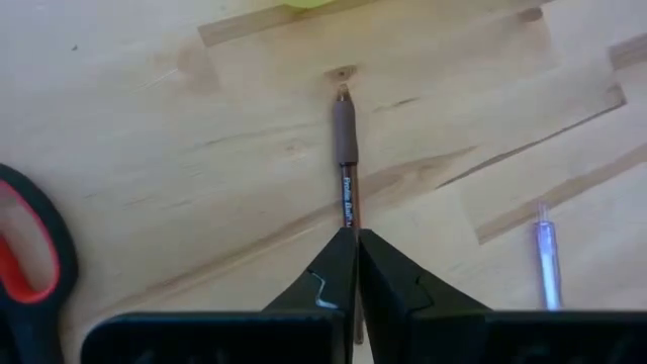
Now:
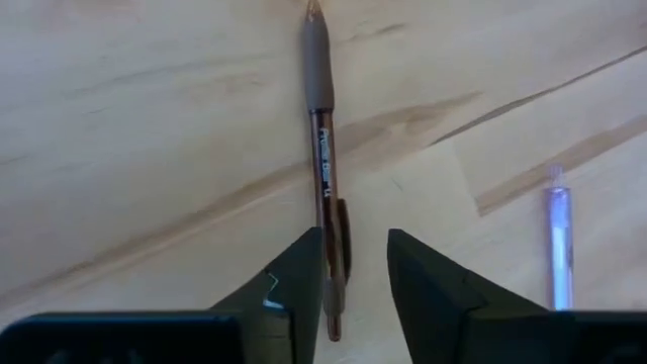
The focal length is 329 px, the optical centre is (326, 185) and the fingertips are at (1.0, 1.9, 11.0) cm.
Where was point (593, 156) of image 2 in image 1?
[573, 195]
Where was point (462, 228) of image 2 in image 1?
[465, 254]
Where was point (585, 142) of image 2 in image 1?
[567, 182]
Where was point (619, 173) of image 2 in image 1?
[596, 209]
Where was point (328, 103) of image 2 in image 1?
[353, 158]
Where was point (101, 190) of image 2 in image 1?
[190, 223]
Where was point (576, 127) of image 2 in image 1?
[559, 171]
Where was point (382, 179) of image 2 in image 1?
[400, 214]
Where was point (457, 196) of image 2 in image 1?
[460, 228]
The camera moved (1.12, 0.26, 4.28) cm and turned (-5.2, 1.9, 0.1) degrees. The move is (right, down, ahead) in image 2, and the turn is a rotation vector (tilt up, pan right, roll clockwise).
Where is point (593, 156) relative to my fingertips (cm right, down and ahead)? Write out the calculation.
Match in image 1: (573, 195)
Lens distortion: small
With the camera's turn undone = (573, 195) rotated by (5.2, -1.9, -0.1) degrees = (557, 165)
Parallax in x = 557 - 593 = -36 px
Pixels from centre = 557 - 326 = 231 px
Depth = (focal length * move right - pixels from centre * move ahead) / parallax = (329 * 1.12 - 231 * 4.28) / (-36) = (368.48 - 988.68) / (-36) = -620.2 / (-36) = 17.2 cm
Right of the camera: about 14.2 cm
Down from the camera: about -1.5 cm
Offset = (right, down, depth) - fingertips = (14.2, -1.5, 17.2) - (1.0, 1.9, 11.0) = (13.2, -3.4, 6.2) cm
Between the fingers? no
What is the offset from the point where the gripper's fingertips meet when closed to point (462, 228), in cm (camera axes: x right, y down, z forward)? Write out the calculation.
Match in image 1: (465, 254)
Lens distortion: small, but the parallax is too slight for a reliable depth
Depth: about 16.1 cm
Right of the camera = (x - centre x) * depth / focal length = (462 - 326) * 16.1 / 329 = 6.7 cm
Down from the camera = (y - centre y) * depth / focal length = (228 - 185) * 16.1 / 329 = 2.1 cm
Offset = (right, down, depth) - fingertips = (6.7, 2.1, 16.1) - (1.0, 1.9, 11.0) = (5.7, 0.2, 5.1) cm
Between the fingers? no
